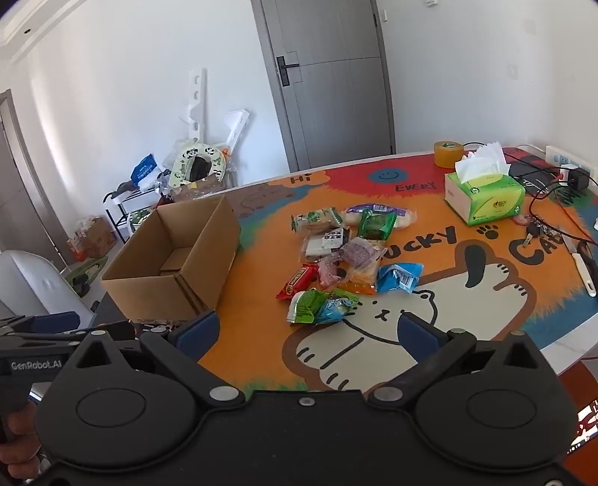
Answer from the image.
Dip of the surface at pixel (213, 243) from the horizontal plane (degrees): 85
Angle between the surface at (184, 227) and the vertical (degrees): 3
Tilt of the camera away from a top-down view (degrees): 55
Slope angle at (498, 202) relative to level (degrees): 88
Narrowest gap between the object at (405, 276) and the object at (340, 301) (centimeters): 3
